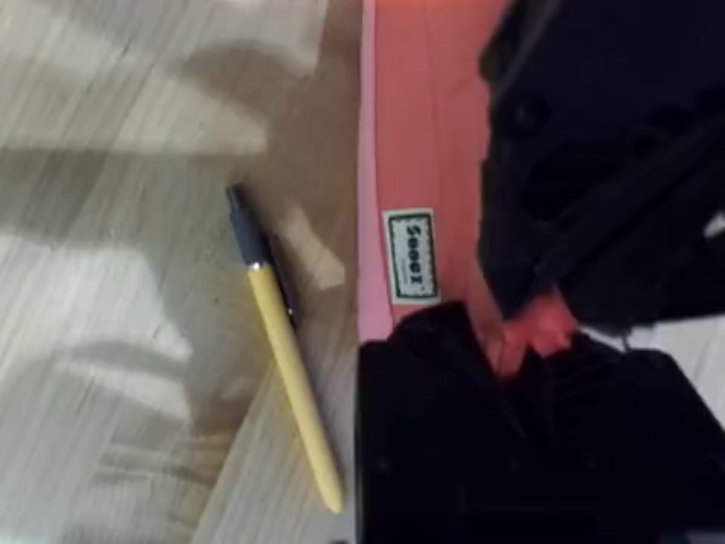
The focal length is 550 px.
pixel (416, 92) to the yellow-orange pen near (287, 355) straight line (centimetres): 11.4
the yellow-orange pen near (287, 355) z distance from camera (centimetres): 22.6
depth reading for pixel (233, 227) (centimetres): 21.9
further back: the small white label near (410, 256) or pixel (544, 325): small white label near (410, 256)
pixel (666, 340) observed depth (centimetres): 32.8
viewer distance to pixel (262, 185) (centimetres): 22.9
